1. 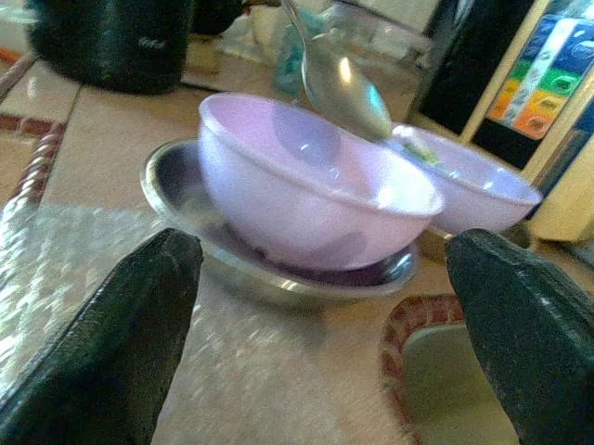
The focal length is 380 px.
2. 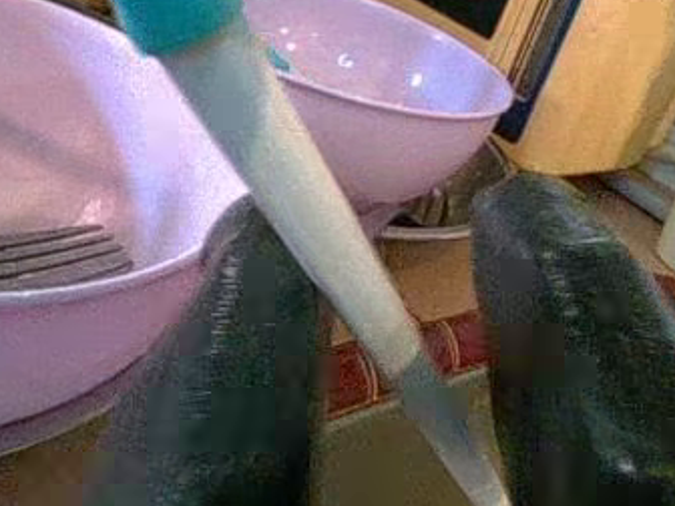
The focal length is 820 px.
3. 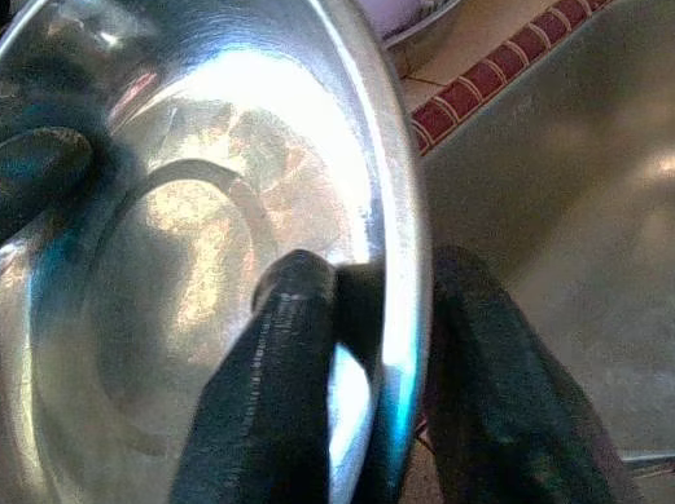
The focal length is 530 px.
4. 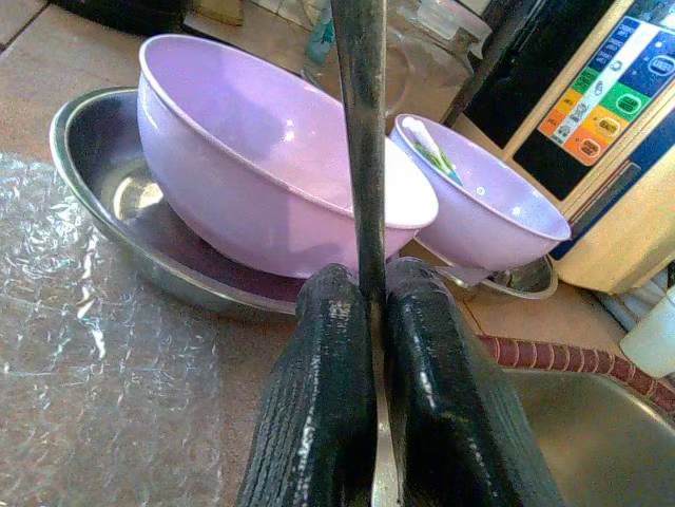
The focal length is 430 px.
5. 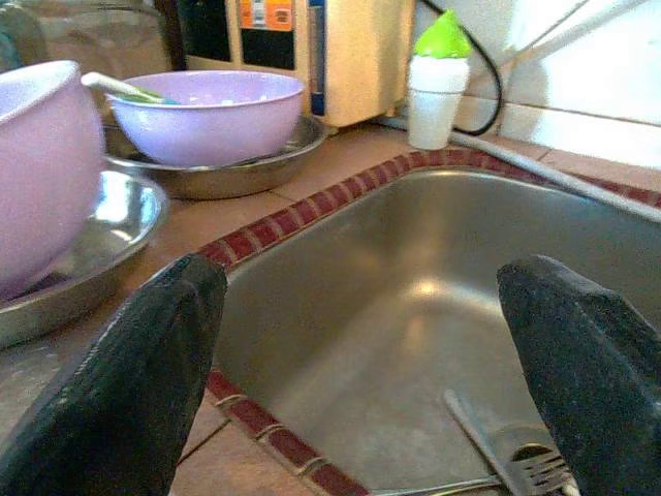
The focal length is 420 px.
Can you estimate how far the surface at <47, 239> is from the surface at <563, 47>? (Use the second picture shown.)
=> 227 millimetres.
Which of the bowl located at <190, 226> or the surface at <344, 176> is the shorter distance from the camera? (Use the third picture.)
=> The surface at <344, 176>.
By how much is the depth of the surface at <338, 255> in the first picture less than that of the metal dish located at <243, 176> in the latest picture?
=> 101 millimetres.
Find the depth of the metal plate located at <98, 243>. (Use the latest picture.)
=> 228 millimetres.
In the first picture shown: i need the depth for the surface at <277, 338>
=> 167 millimetres.
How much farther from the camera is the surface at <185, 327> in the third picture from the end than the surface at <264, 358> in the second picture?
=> 68 millimetres.
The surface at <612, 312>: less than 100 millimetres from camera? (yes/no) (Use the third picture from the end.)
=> No.
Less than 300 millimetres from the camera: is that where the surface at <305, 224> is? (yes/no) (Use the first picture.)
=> Yes.
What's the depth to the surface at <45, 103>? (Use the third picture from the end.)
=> 152 millimetres.
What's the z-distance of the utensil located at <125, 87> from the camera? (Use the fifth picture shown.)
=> 242 millimetres.
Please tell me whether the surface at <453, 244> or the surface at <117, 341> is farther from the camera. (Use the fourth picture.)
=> The surface at <453, 244>.
